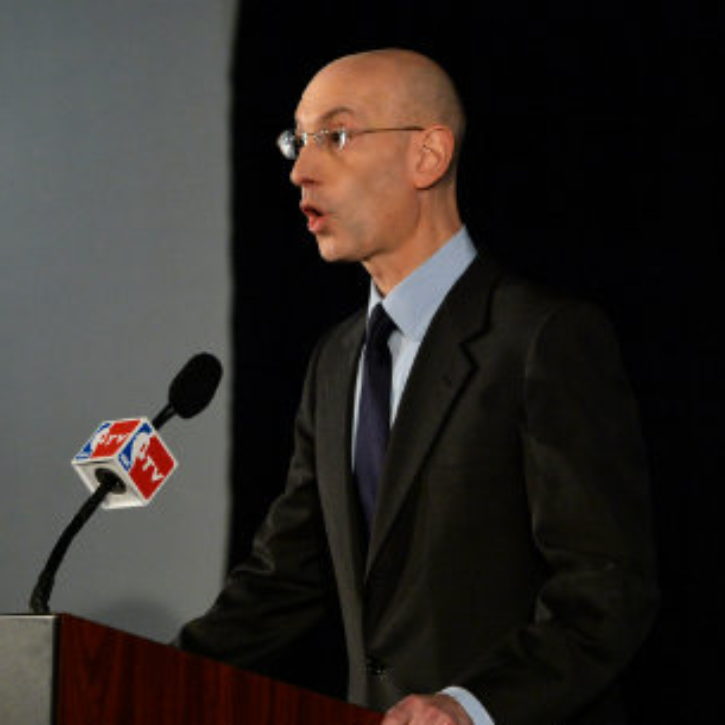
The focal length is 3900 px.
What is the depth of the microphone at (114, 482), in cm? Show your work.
Edge pixels: (220, 360), (28, 602)
Physical size parallel to the image plane ≈ 30.4 cm
Size in pixels = √((220 - 28)² + (602 - 360)²) = 309 px
Distance = focal length · physical size / size in pixels = 3900 · 30.4 / 309 = 383.7 cm
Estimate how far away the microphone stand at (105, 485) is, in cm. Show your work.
Edge pixels: (176, 415), (28, 598)
Physical size parallel to the image plane ≈ 23.0 cm
Size in pixels = √((176 - 28)² + (598 - 415)²) = 235 px
Distance = focal length · physical size / size in pixels = 3900 · 23.0 / 235 = 381.7 cm
